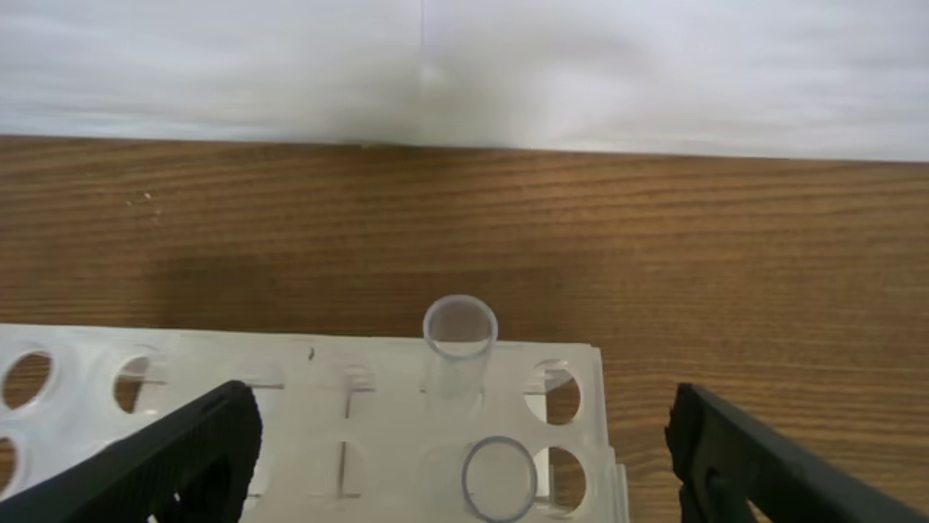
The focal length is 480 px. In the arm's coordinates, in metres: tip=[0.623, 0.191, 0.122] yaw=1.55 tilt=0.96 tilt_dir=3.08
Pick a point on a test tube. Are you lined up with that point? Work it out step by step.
Test tube: at (459, 385)
Spot straight below the gripper: (454, 436)
Offset right in the image ≈ 0.001 m
Offset up in the image ≈ 0.014 m
Image right, in the arm's axes = (cos(yaw), sin(yaw)) = (cos(1.55), sin(1.55)) = (0.021, 1.000)
Image up, in the arm's axes = (-sin(yaw), cos(yaw)) = (-1.000, 0.021)
Move = offset right × image right + offset up × image up = 0.001 × (0.021, 1.000) + 0.014 × (-1.000, 0.021) = (-0.014, 0.001) m
Goal = tip + move = (0.623, 0.191) + (-0.014, 0.001) = (0.609, 0.192) m
Distance to move = √((-0.014)² + 0.001²) = 0.014 m
Lined up (within 0.02 m)? 0.014 < 0.02, so yes
